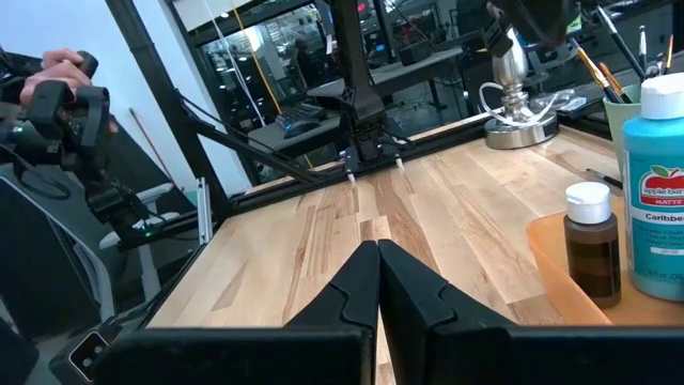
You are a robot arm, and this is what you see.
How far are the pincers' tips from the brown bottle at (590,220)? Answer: 213 mm
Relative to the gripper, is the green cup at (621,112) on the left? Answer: No
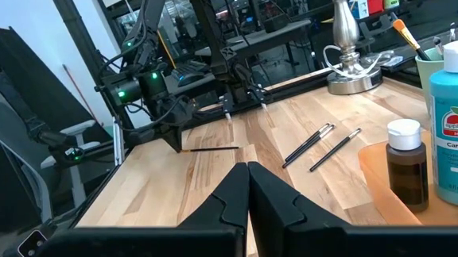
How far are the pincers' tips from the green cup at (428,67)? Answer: 387 mm
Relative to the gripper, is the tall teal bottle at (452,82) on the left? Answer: No
